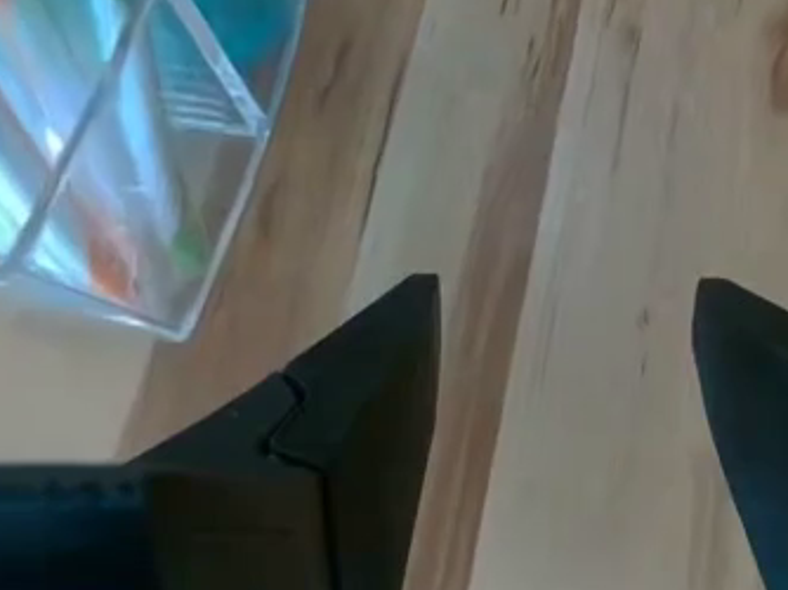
Q: alignment move for the container at (48, 67) in centimetres?
A: Left: 9.0 cm, up: 3.0 cm
Q: How far does the hand have to reach forward to get level with the container at (48, 67) in centimetres?
A: Around 3.7 cm
